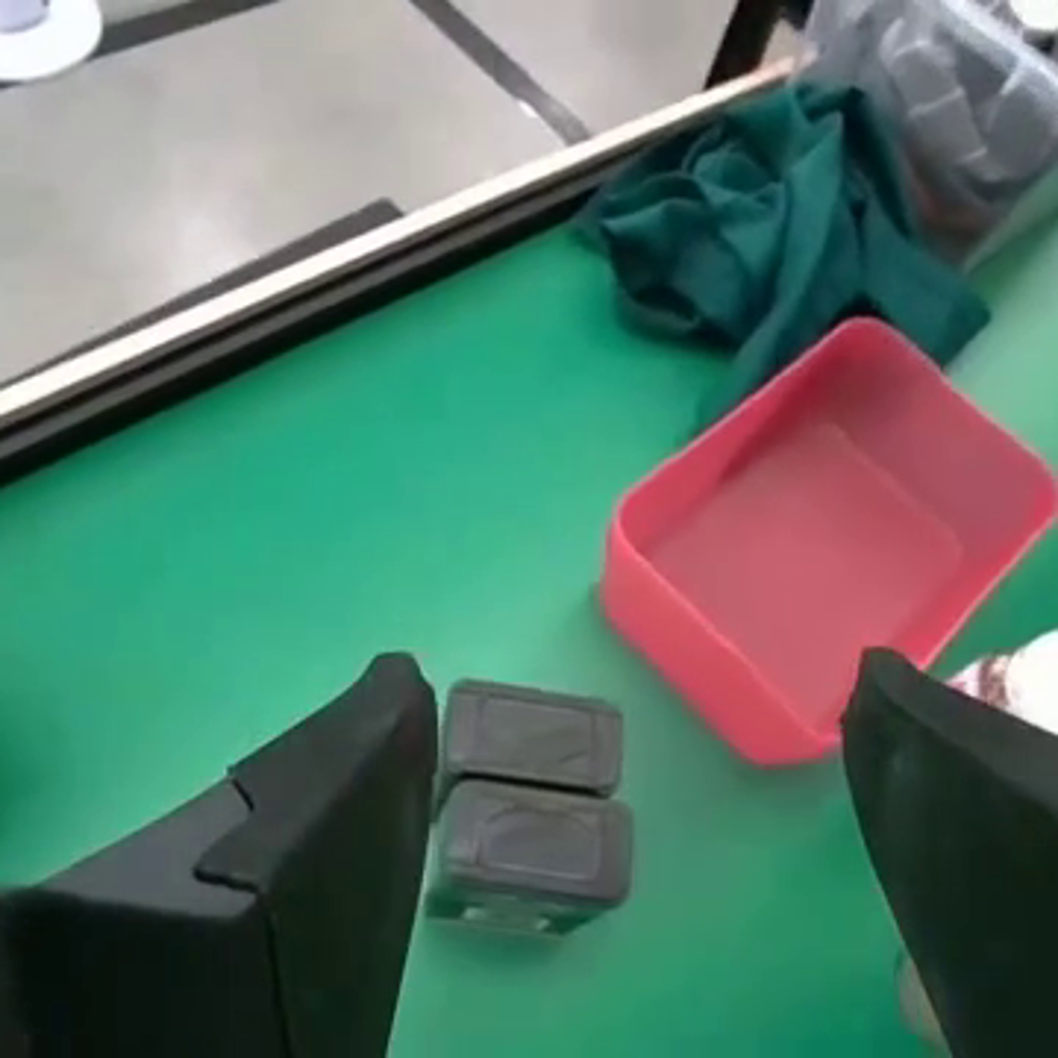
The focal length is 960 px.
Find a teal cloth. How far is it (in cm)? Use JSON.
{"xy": [753, 230], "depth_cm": 46.4}
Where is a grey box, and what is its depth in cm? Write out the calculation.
Pixel: (530, 736)
Opposite edges: (530, 783), (537, 690)
Size in pixels = sqrt((537 - 530)**2 + (783 - 690)**2) = 93 px
Physical size ~ 3.0 cm
Distance = focal length * physical size / size in pixels = 960 * 3.0 / 93 = 31.0 cm
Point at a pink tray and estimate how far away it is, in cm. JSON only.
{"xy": [818, 539], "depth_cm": 46.0}
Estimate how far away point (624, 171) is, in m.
0.531
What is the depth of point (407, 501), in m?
0.430
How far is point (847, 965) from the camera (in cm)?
37.0
